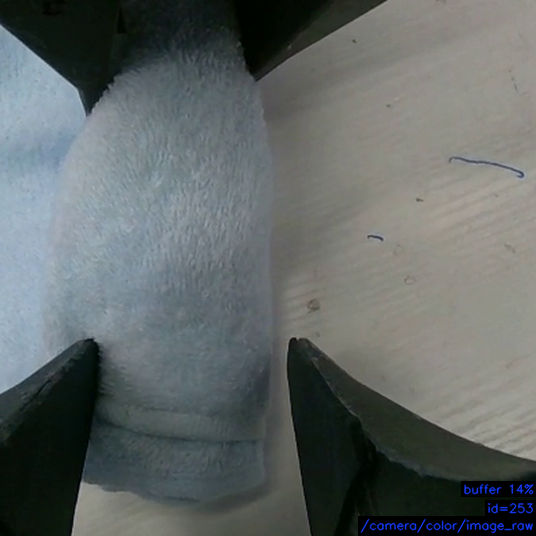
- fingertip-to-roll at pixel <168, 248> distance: 3 cm
